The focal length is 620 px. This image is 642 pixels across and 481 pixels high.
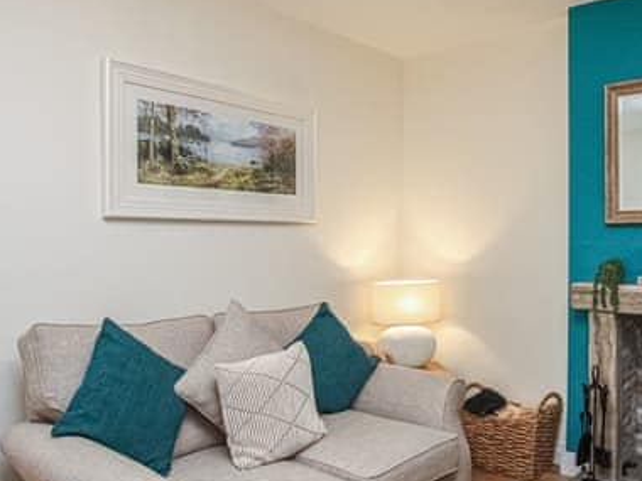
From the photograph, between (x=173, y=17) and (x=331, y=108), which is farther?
(x=331, y=108)

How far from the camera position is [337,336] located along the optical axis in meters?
2.96

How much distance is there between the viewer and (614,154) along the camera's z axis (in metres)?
3.17

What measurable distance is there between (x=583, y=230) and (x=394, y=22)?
62.3 inches

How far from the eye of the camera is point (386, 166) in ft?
13.7

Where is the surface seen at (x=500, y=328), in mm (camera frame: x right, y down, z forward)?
(1110, 539, 3705)

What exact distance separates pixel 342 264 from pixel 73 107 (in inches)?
67.9

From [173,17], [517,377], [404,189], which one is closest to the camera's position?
[173,17]

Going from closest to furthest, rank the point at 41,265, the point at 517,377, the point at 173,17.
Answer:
the point at 41,265 → the point at 173,17 → the point at 517,377

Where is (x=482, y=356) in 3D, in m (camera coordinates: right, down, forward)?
(1.02, 0.74, 3.80)

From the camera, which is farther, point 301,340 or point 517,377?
point 517,377

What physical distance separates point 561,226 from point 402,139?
52.2 inches

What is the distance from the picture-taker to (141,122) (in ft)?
9.52

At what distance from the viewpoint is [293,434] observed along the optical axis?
234 centimetres

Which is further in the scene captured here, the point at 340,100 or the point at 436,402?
the point at 340,100

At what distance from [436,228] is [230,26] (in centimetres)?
173

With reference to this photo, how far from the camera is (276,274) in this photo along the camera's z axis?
3.46m

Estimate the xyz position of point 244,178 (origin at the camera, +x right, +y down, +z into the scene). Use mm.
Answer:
(-381, -311, 3313)

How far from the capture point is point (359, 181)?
398cm

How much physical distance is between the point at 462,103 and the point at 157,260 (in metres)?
2.16

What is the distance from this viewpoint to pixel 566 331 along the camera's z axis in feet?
11.1

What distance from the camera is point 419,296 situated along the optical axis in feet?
12.1

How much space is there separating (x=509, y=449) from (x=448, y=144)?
77.0 inches
